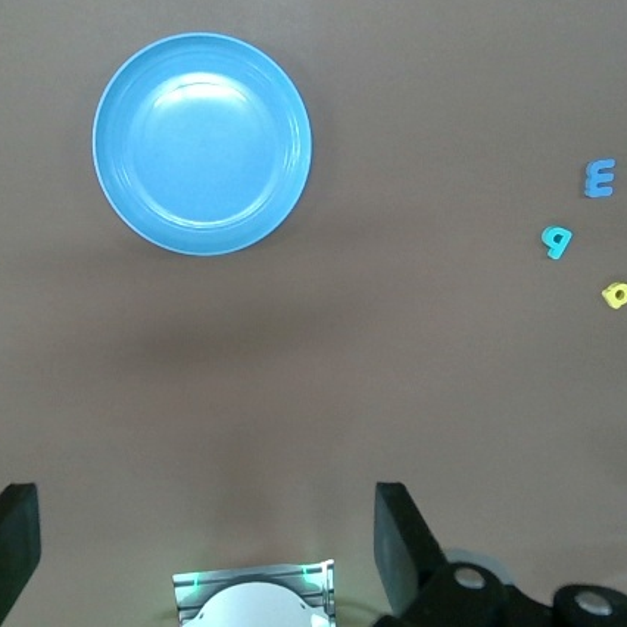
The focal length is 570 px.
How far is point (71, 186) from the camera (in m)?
0.540
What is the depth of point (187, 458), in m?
0.630
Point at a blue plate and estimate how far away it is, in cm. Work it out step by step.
Position in the image: (202, 134)
Edge pixels: (202, 34), (202, 253)
Apparent span = 253 - 34 = 219 px
Real span: about 19.5 cm
Depth = focal length * real span / apparent span = 570 * 19.5 / 219 = 50.8 cm
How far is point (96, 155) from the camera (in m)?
0.510
